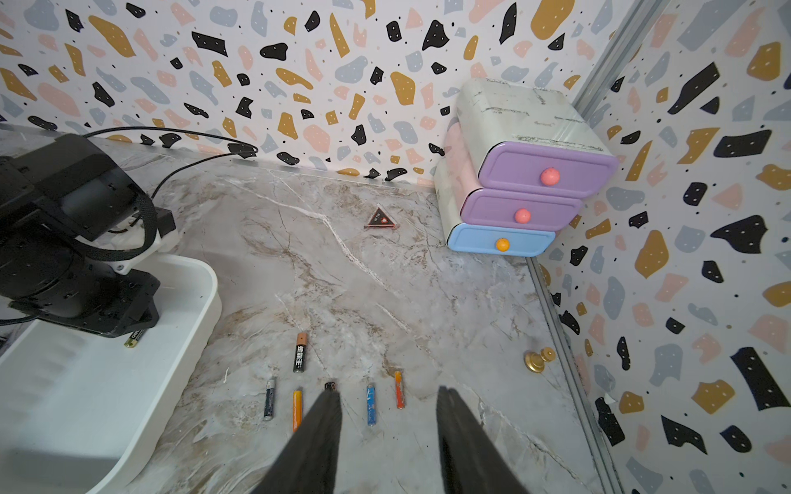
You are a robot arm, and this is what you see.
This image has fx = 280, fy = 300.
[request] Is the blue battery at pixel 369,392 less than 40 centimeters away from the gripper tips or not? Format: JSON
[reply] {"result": true}
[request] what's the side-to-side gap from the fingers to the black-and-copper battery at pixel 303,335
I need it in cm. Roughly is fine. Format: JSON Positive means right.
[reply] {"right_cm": -12}
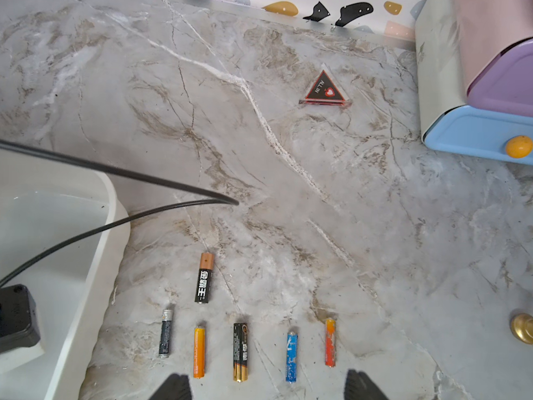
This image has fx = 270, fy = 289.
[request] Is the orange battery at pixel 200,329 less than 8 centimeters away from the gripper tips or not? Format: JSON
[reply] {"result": false}
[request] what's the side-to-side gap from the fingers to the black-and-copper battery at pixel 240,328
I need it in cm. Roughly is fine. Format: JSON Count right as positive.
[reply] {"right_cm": -3}
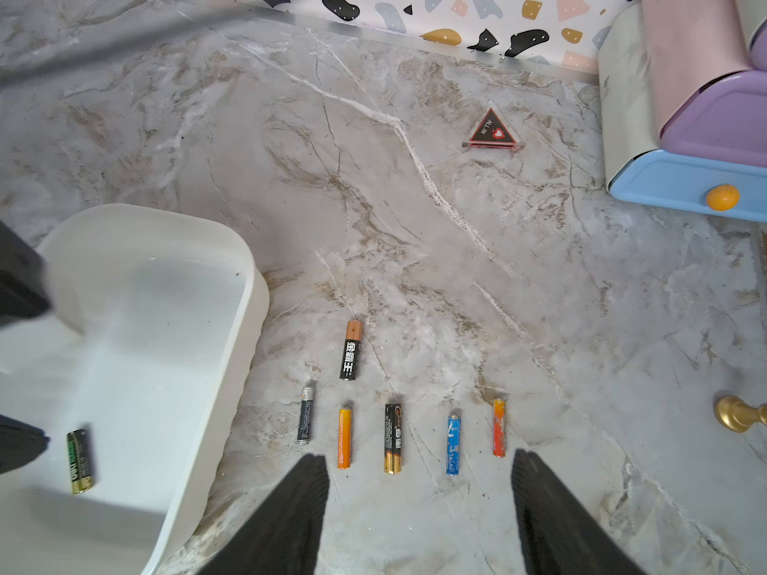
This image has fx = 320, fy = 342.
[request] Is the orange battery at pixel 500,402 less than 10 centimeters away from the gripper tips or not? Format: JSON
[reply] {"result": false}
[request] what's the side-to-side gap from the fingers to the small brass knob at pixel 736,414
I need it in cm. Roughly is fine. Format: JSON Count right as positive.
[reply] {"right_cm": 27}
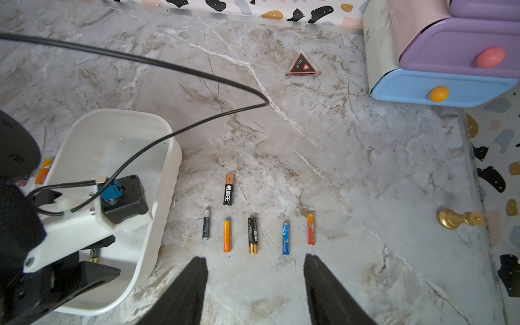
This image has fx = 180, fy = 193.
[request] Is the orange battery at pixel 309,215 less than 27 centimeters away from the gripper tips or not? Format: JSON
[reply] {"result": true}
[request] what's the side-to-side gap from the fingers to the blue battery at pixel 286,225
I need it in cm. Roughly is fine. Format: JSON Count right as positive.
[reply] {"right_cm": 4}
